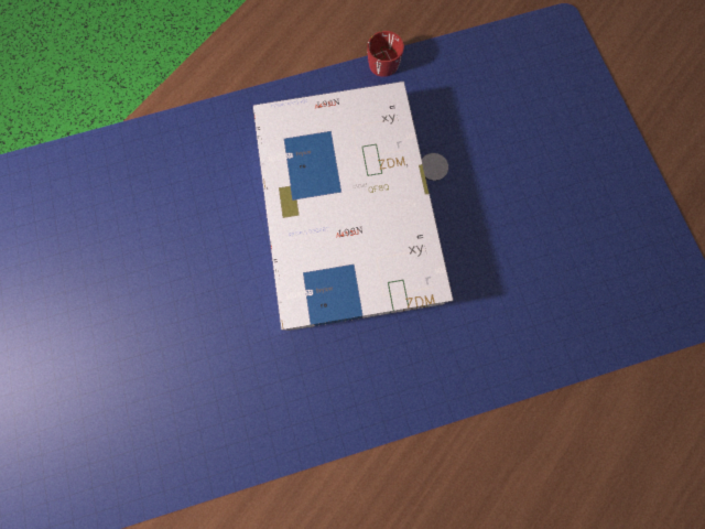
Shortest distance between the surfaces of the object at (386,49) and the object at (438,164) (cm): 8.6 cm
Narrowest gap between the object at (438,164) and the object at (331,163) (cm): 0.4 cm
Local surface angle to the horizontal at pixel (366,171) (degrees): 0 deg
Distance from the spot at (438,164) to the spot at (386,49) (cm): 12.5 cm
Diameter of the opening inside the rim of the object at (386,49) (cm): 3.0 cm
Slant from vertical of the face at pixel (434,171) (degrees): 90 deg
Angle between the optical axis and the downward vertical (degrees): 12 deg
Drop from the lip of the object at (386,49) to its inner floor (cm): 1.8 cm
